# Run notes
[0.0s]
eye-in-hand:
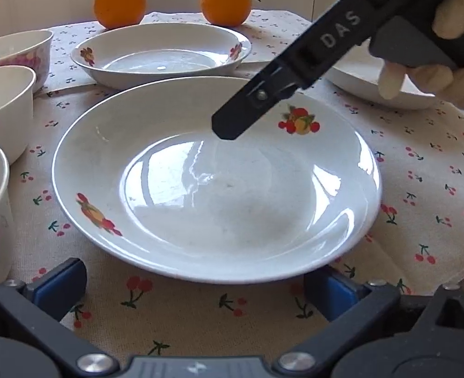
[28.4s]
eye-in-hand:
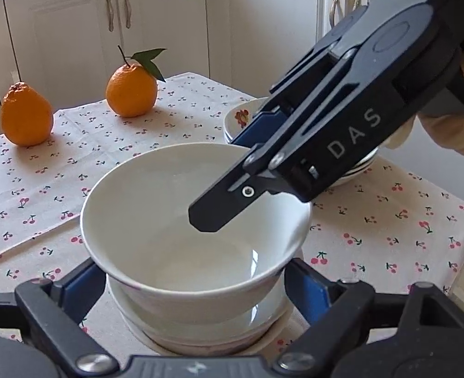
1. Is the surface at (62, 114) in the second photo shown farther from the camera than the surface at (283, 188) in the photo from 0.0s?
yes
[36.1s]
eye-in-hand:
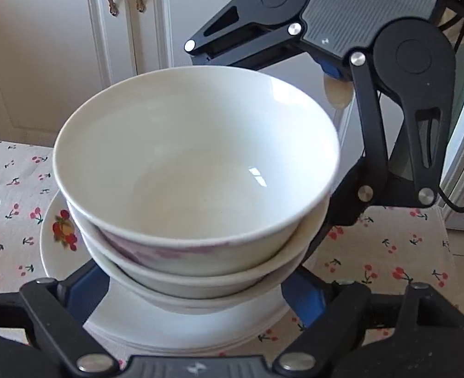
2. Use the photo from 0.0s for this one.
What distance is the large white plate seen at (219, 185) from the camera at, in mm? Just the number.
202
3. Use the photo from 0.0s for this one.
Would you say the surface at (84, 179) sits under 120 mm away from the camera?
no
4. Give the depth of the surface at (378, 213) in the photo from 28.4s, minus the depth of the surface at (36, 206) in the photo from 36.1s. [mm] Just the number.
57
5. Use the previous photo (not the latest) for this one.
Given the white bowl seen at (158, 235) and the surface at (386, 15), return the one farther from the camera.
white bowl seen at (158, 235)
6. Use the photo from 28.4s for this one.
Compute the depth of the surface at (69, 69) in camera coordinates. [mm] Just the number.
1018
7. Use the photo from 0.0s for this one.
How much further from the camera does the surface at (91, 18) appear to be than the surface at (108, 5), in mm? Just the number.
553
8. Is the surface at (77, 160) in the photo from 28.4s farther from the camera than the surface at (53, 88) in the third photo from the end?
yes
